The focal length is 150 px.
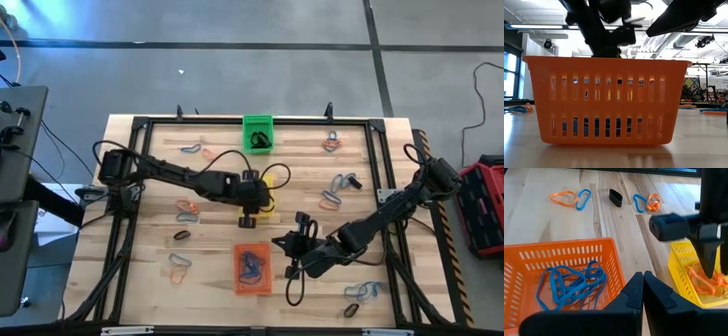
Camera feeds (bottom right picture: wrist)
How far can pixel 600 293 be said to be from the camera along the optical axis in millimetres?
237

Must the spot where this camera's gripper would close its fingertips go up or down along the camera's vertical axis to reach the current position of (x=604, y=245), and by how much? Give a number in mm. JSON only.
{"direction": "up", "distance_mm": 28}

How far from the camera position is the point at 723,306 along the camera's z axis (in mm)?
244

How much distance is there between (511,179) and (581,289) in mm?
366

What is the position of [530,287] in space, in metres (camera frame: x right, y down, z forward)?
(-0.126, 0.053, 0.235)

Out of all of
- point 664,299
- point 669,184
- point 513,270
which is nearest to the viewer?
point 664,299

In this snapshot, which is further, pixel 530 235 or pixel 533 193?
pixel 533 193

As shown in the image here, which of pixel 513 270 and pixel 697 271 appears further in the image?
pixel 697 271

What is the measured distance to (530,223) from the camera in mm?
318

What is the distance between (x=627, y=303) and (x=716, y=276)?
26.1 centimetres

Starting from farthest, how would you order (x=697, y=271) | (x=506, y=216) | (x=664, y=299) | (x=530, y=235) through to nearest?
(x=506, y=216) → (x=530, y=235) → (x=697, y=271) → (x=664, y=299)

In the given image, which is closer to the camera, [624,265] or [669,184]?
[624,265]

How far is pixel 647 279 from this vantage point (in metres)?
0.087

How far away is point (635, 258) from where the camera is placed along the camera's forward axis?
0.952 ft

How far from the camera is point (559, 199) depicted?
0.376 meters

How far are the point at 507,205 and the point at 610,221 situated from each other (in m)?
0.223

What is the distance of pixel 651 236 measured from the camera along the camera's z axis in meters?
0.331

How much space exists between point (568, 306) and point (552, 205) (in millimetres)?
240

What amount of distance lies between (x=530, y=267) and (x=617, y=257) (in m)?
0.136

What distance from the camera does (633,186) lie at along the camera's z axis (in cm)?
45.3

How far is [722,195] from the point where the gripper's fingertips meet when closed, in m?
0.123

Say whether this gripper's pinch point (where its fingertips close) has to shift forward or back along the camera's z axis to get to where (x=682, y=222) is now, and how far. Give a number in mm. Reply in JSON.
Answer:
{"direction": "forward", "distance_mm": 43}

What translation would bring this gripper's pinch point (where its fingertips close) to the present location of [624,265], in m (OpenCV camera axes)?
(-0.004, 0.006, 0.171)

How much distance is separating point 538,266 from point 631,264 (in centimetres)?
15.3

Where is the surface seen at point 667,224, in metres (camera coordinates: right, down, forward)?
(0.053, -0.028, 0.151)

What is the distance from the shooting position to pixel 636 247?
12.09 inches

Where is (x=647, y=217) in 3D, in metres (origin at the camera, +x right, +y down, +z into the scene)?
(0.079, -0.086, 0.371)
